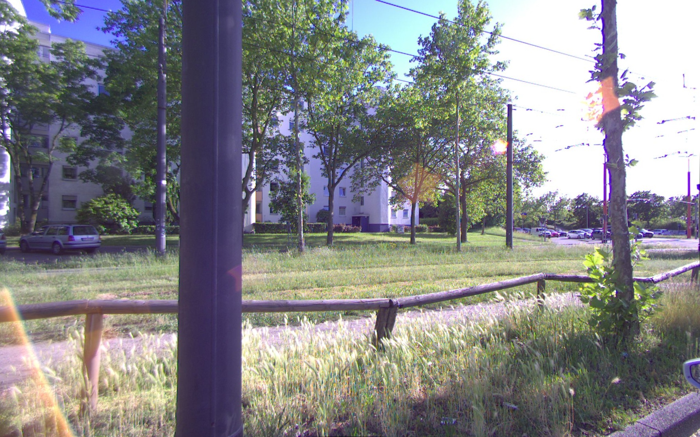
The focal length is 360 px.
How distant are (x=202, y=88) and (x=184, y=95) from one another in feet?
0.31

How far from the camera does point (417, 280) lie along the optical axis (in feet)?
27.9

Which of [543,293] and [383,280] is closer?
[543,293]

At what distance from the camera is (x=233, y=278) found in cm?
806

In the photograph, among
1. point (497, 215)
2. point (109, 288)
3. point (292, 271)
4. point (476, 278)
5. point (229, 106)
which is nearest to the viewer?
point (229, 106)

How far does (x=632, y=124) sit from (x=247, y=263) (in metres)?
9.84

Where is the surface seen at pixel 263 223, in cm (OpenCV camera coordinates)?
(-1018, 22, 4090)

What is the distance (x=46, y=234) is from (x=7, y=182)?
18.9 meters

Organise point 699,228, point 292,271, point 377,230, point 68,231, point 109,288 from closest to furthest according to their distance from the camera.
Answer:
point 109,288 < point 292,271 < point 68,231 < point 699,228 < point 377,230

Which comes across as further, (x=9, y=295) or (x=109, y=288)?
(x=109, y=288)

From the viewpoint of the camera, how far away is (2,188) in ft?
96.3

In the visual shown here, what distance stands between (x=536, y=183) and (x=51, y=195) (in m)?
45.0

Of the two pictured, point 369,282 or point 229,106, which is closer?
point 229,106

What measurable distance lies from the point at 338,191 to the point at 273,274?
4817cm

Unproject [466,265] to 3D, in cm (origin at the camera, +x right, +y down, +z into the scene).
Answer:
(356, 133, 1118)

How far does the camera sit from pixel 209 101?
1823mm

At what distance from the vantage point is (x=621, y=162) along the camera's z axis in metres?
4.29

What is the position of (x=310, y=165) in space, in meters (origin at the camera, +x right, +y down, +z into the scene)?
(-5.91, -7.49, 50.06)

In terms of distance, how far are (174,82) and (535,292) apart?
7712mm

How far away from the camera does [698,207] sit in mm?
23423

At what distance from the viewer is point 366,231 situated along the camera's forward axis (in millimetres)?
43659

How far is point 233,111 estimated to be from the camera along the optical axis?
2104mm

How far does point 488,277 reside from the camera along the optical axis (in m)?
9.34
